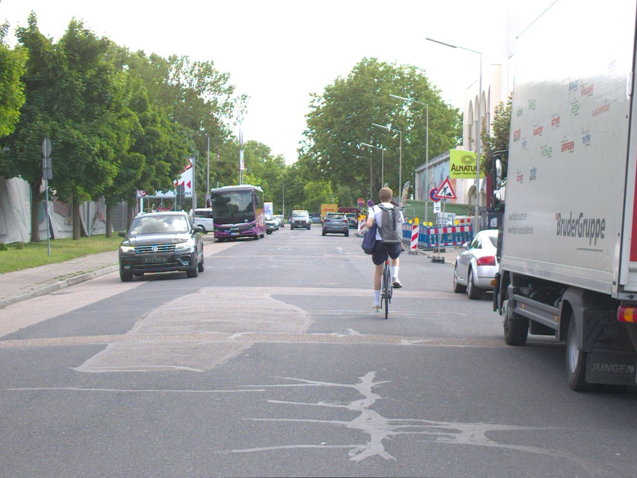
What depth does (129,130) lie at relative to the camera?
5412 centimetres

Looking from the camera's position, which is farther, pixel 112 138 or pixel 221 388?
pixel 112 138

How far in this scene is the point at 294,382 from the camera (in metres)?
12.1

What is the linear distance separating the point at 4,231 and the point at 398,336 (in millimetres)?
39017

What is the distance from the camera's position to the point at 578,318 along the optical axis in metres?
12.5

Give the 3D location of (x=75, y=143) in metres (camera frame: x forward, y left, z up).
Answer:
(51.78, 9.23, 3.60)

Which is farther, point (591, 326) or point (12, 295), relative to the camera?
point (12, 295)

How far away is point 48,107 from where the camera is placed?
52.5 m

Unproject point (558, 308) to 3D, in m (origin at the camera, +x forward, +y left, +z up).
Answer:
(13.00, -2.29, -0.66)

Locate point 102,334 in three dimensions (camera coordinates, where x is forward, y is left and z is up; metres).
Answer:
(17.03, 2.69, -1.17)

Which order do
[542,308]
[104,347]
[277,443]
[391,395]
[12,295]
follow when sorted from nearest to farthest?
[277,443] < [391,395] < [542,308] < [104,347] < [12,295]

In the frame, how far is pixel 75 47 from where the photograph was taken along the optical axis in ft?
172

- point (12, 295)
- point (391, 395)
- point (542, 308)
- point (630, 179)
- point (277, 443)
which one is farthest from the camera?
point (12, 295)

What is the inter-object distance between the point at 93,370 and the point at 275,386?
216 centimetres

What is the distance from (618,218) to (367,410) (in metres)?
2.39

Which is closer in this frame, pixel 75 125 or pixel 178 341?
pixel 178 341

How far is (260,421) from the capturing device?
9838mm

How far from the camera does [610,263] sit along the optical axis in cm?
1032

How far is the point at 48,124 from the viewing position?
51643mm

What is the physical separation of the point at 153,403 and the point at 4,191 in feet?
148

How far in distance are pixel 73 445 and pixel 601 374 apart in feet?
15.5

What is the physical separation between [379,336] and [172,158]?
193 feet

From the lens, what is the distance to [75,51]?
2071 inches
